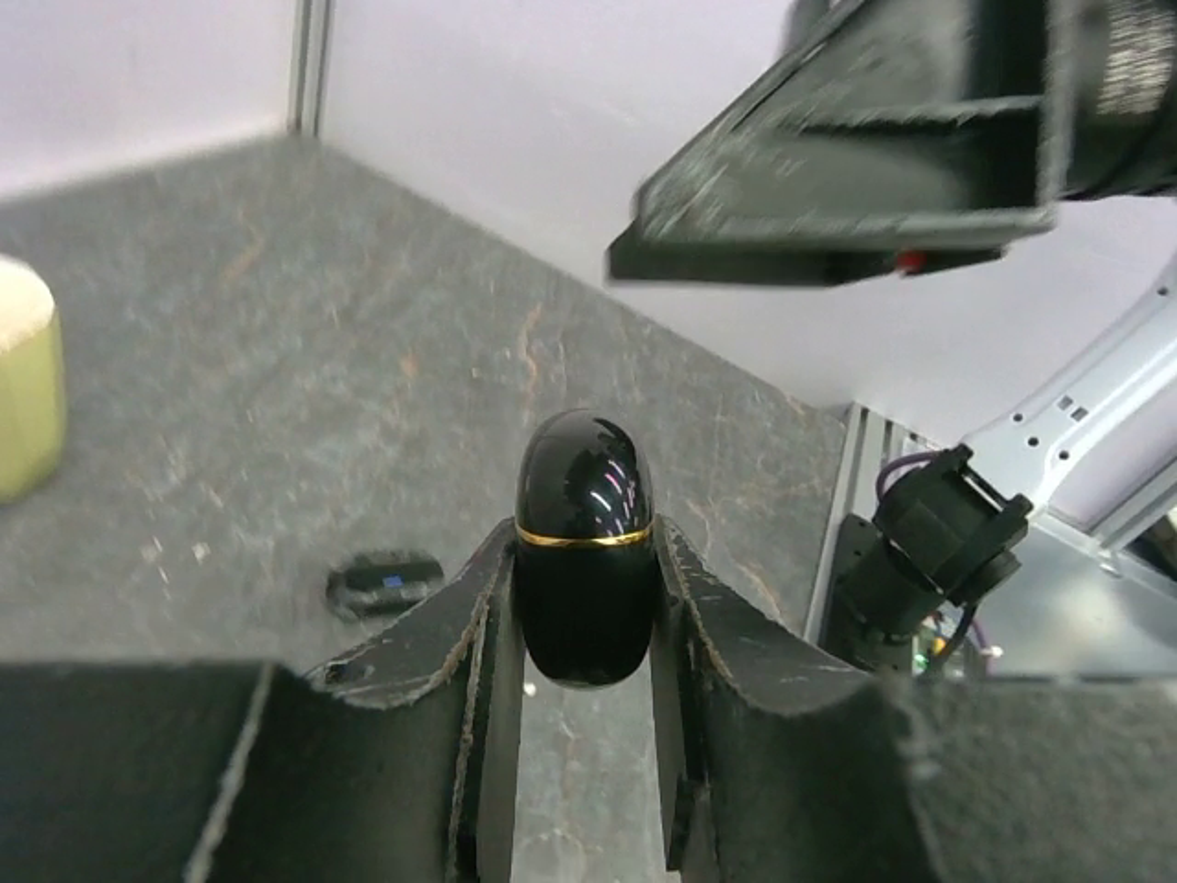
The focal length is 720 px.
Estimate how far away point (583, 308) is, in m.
0.754
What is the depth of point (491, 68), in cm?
75.1
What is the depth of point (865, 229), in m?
0.149
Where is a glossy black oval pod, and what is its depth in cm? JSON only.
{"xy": [585, 569], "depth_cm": 11.3}
